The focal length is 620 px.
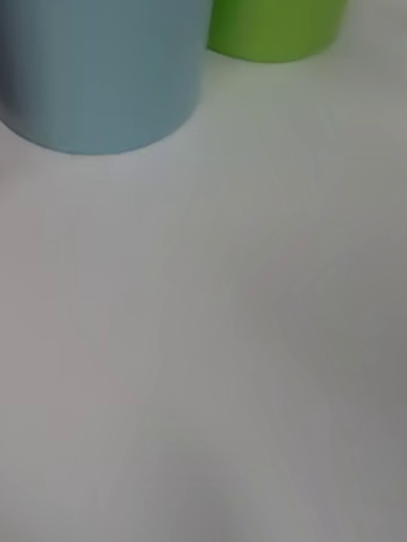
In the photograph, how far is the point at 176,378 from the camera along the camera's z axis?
300mm

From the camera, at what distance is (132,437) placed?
0.28 metres

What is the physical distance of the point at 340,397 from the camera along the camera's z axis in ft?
0.99

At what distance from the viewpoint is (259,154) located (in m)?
0.39

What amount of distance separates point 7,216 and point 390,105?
27.3 cm

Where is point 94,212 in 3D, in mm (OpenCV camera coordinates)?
(-62, -34, 351)

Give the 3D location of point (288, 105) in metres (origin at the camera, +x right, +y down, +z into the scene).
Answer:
(0.060, -0.116, 0.421)

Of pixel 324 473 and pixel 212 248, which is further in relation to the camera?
pixel 212 248

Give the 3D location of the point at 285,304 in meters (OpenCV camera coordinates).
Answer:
(0.044, 0.017, 0.328)

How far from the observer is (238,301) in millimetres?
326

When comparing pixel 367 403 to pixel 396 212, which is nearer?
pixel 367 403

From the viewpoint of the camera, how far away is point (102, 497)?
10.57 inches

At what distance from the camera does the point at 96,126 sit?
1.170 feet

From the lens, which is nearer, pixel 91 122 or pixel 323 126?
pixel 91 122

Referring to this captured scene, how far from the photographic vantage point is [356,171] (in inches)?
15.28

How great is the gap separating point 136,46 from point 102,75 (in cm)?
2.5

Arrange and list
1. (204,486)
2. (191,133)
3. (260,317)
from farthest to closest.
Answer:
(191,133)
(260,317)
(204,486)

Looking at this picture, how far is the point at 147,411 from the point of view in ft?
0.95

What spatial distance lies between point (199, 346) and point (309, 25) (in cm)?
25.8

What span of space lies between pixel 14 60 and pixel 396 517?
0.971 ft

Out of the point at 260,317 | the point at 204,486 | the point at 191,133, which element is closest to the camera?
the point at 204,486

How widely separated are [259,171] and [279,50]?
0.12 m

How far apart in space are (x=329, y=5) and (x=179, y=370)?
28.8cm
